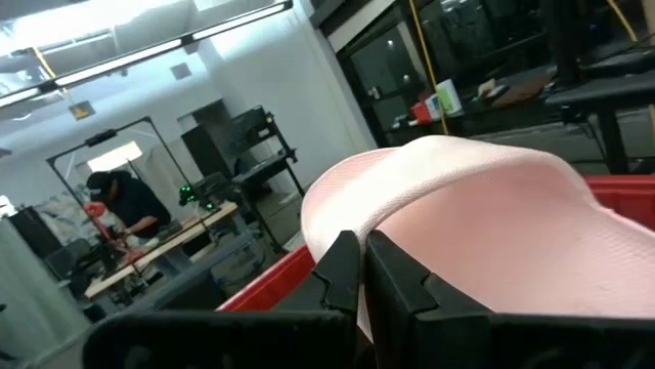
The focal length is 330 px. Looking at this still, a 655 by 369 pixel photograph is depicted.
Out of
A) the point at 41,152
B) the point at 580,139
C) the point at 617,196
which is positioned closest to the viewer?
the point at 617,196

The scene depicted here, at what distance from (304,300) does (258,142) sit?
10.628 ft

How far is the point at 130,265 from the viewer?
2.544 metres

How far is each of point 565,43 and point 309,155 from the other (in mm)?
4195

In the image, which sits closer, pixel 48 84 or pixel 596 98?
pixel 596 98

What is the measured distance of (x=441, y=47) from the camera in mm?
3797

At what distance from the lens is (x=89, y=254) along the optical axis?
2.799 m

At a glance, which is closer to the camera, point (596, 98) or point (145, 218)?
point (596, 98)

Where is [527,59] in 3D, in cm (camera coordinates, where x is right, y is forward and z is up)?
(194.7, 324.0, 125.9)

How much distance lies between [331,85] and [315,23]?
0.898 metres

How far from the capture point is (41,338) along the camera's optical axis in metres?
3.913

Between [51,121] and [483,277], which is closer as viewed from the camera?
[483,277]

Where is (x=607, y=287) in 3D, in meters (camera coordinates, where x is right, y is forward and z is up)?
(0.107, 0.127, -0.039)

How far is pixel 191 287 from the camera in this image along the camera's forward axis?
2.606 meters

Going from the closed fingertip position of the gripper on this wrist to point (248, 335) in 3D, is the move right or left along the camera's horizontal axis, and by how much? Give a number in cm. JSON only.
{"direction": "left", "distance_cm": 1.9}

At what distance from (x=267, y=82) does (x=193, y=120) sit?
1.154 m

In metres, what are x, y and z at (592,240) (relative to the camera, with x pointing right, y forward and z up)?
(0.105, 0.132, -0.021)

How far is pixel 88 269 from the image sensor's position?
278.0cm

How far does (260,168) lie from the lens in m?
3.058

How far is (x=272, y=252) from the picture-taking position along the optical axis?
132.54 inches

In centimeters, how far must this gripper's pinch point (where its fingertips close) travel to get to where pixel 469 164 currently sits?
4.6

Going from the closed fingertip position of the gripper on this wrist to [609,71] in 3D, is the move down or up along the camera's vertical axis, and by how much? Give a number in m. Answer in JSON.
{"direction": "up", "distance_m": 0.352}

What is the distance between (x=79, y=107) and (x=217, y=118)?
1.612 metres

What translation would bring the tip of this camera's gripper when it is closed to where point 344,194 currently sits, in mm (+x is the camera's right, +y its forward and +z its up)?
(-4, 37, 16)

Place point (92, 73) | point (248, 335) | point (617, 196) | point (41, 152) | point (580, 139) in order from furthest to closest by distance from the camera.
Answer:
point (41, 152) > point (92, 73) > point (580, 139) > point (617, 196) > point (248, 335)

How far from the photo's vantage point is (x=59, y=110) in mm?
3909

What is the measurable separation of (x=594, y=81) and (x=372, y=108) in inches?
165.50
